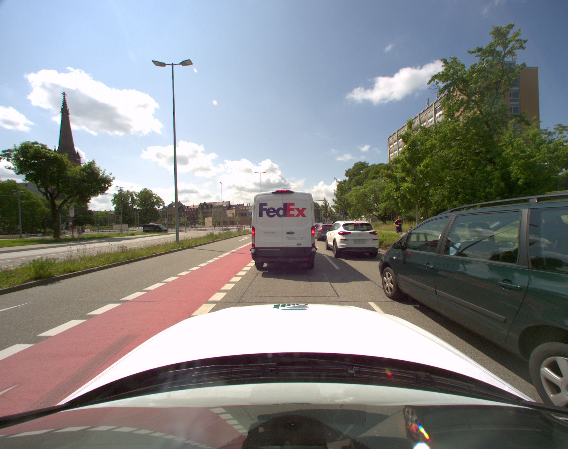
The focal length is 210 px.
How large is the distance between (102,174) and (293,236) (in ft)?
109

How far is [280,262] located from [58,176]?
33.1 metres

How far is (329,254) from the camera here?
10.4 meters

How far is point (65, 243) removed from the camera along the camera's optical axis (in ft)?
65.6

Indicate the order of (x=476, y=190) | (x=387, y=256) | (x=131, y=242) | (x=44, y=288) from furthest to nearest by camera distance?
(x=131, y=242) → (x=476, y=190) → (x=44, y=288) → (x=387, y=256)

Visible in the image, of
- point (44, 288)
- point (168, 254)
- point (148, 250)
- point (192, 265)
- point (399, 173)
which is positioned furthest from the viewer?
point (168, 254)

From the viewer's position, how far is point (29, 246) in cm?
1798

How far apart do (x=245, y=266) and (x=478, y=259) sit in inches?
255

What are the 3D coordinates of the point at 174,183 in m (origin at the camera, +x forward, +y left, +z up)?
(14.06, 7.53, 2.59)

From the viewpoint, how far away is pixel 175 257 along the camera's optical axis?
32.5 ft

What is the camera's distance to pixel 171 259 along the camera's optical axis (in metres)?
9.27

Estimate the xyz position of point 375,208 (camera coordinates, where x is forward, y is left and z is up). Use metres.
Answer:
(36.65, -15.09, 2.52)

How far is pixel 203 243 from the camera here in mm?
15610

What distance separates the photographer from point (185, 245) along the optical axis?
13351 millimetres

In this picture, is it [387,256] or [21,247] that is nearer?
[387,256]

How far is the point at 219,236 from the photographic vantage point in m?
20.5

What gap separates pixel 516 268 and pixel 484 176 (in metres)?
19.3

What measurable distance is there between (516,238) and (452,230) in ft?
3.57

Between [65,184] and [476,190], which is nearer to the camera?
[476,190]

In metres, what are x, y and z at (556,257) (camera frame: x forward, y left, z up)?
(1.87, -2.37, -0.30)

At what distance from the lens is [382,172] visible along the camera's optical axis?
9721mm

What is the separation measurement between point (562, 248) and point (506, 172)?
19838 millimetres

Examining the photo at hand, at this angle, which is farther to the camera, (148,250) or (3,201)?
(3,201)
